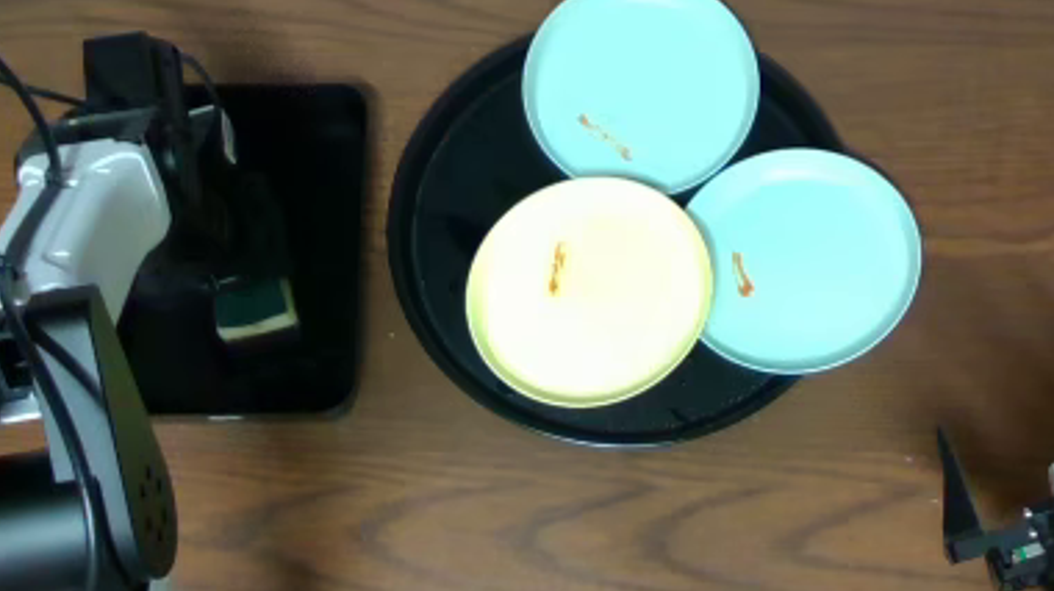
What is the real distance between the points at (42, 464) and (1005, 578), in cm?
49.0
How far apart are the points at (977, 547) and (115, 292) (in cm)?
47.1
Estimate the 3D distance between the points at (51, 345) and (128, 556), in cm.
8.9
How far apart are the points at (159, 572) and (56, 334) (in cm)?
10.8
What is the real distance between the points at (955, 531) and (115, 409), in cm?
44.8
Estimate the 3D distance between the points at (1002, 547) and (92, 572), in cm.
46.6
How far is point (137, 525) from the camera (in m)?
0.51
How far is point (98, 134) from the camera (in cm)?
67.4
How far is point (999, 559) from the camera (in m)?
0.69
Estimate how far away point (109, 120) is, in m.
0.69
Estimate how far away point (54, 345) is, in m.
0.49
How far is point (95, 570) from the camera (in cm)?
50.6
